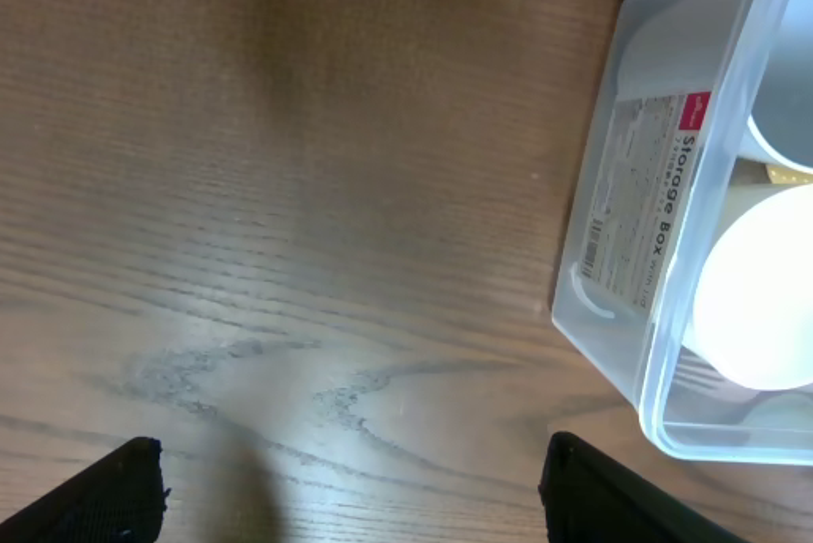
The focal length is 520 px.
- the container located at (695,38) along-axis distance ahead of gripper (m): 0.12
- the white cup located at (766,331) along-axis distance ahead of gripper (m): 0.09
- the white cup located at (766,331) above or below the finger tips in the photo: above
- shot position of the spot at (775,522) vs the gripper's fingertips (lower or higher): lower
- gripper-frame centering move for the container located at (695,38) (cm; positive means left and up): [-12, 7]
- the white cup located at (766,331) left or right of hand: right
